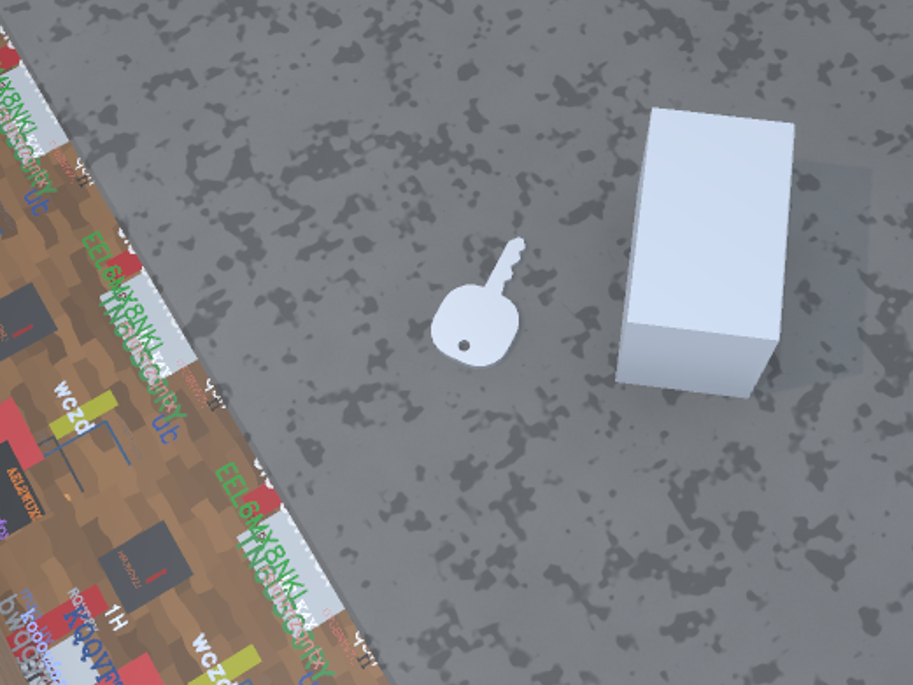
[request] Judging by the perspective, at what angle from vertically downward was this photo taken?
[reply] about 22 degrees
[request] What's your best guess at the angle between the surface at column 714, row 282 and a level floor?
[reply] about 0 degrees
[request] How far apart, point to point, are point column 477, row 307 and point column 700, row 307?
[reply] about 8.6 centimeters
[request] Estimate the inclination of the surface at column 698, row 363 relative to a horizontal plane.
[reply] about 90 degrees
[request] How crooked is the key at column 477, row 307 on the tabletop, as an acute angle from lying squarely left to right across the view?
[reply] about 63 degrees
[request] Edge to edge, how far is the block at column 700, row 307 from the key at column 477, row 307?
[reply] about 3.4 centimeters
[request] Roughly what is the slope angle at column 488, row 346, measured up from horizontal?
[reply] about 0 degrees
